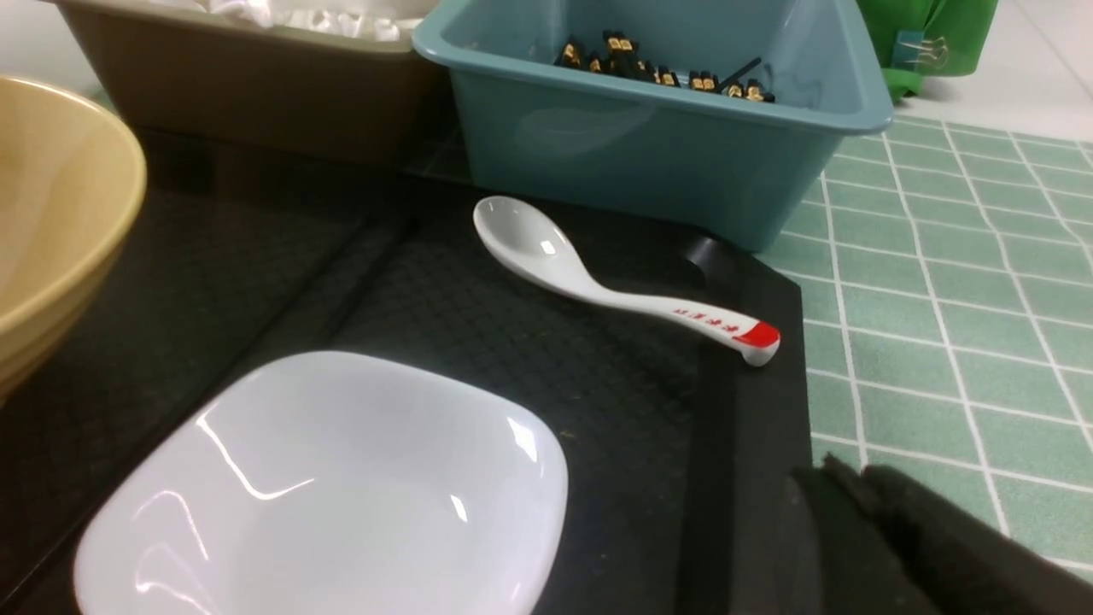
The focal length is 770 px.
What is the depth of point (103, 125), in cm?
28.1
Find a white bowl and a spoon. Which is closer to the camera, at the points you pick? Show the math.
White bowl: at (351, 492), depth ≈ 26.4 cm
Spoon: at (522, 236), depth ≈ 38.8 cm
Compare the depths: 26.4 < 38.8
Answer: white bowl
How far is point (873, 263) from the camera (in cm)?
41.4
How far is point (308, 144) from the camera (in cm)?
44.0
